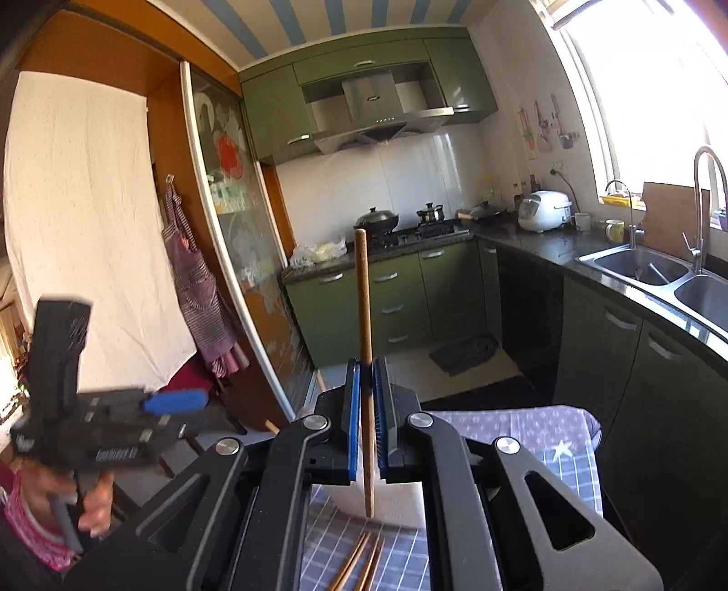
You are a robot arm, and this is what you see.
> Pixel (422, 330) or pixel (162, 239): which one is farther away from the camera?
pixel (422, 330)
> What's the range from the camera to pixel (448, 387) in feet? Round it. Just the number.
5
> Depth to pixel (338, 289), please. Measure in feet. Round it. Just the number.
6
